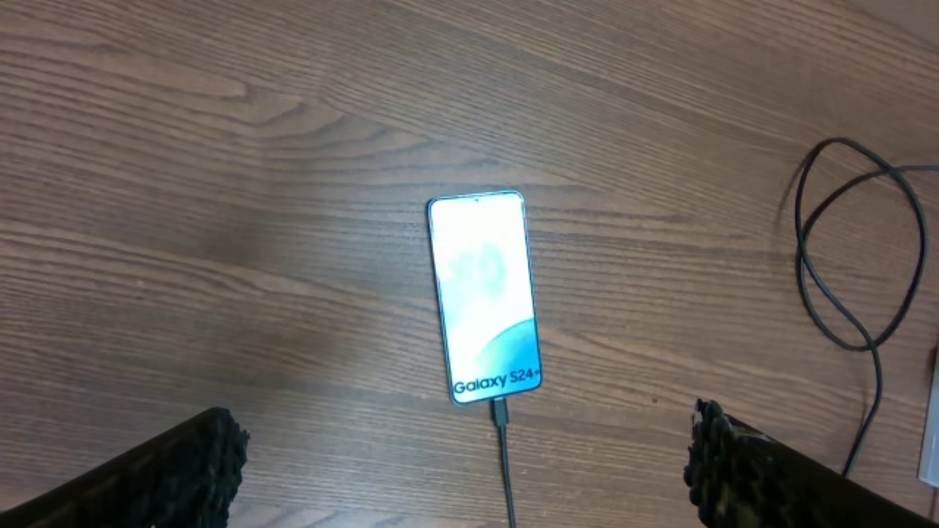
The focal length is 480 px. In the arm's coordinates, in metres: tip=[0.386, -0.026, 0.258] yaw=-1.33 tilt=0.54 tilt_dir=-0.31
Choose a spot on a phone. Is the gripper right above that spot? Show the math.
Phone: pixel (477, 220)
Spot straight below the gripper: (361, 308)
Gap right in the image ~ 0.084 m
Gap up in the image ~ 0.065 m
Image right, in the arm's axes = (cos(yaw), sin(yaw)) = (cos(-1.33), sin(-1.33)) = (0.238, -0.971)
Image up, in the arm's axes = (-sin(yaw), cos(yaw)) = (0.971, 0.238)
Move = gap right * image right + gap up * image up = 0.084 * (0.238, -0.971) + 0.065 * (0.971, 0.238) = (0.083, -0.066) m
Target = tip + move = (0.386, -0.026) + (0.083, -0.066) = (0.469, -0.092) m
Distance to move = sqrt(0.083**2 + (-0.066)**2) = 0.106 m
Lined up (within 0.02 m)? 0.106 >= 0.02, so no
